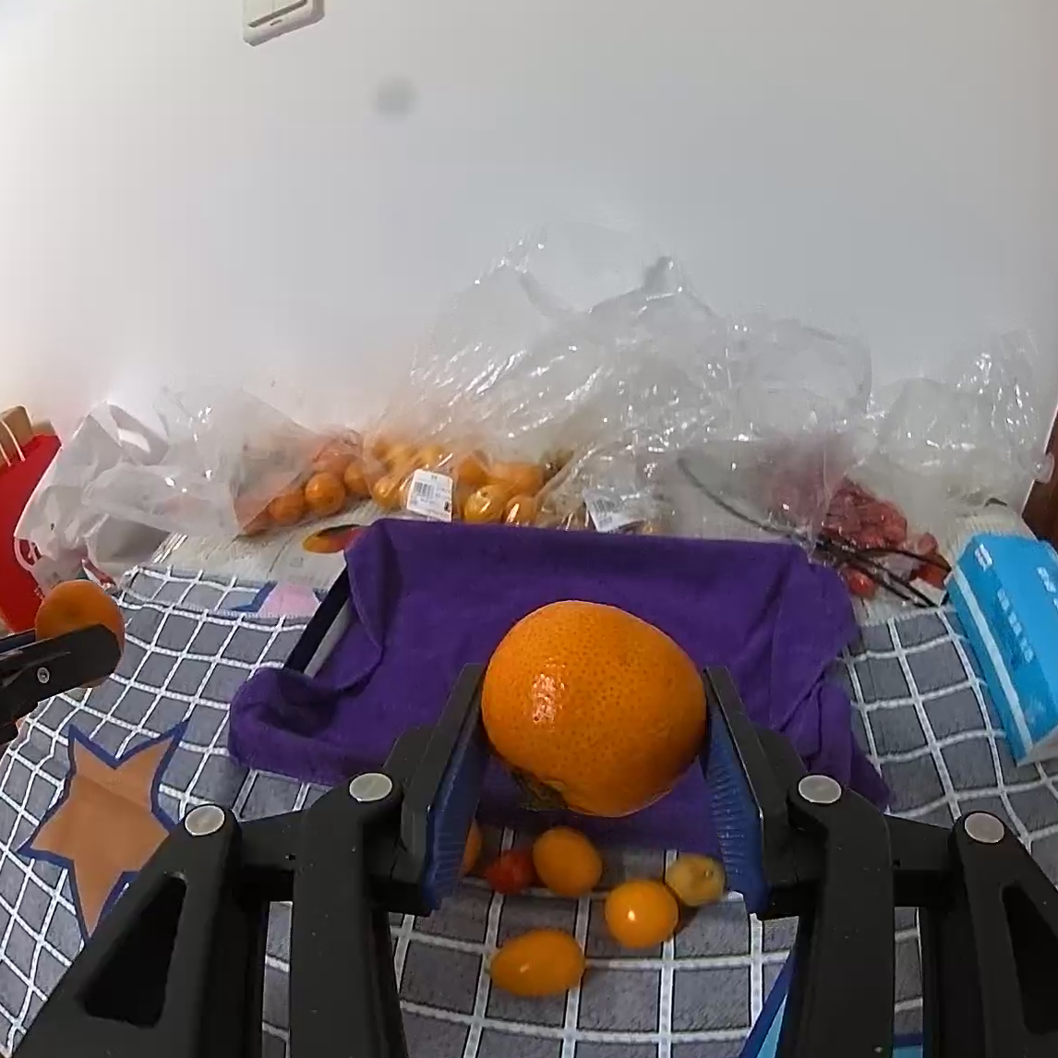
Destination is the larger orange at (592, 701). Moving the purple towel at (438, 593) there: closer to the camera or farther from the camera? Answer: closer
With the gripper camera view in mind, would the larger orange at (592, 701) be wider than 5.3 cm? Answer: nope
